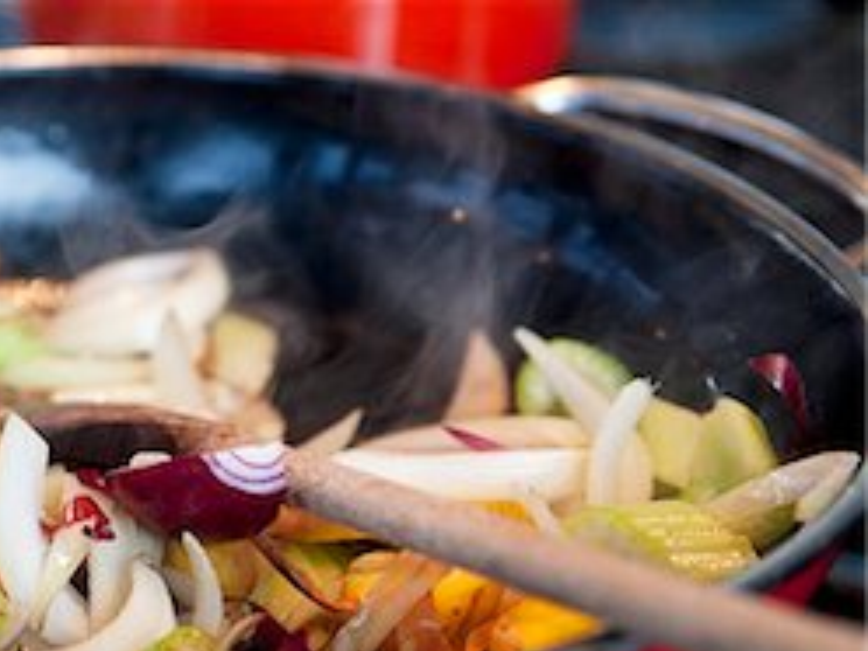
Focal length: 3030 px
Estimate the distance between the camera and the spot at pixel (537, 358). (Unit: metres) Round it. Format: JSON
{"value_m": 0.70}
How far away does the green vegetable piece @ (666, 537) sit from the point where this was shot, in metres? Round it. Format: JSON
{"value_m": 0.60}
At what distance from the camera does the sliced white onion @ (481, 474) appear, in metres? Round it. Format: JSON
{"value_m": 0.66}
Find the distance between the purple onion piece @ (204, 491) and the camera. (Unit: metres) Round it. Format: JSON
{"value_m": 0.61}
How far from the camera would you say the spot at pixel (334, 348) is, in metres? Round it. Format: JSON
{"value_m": 0.76}
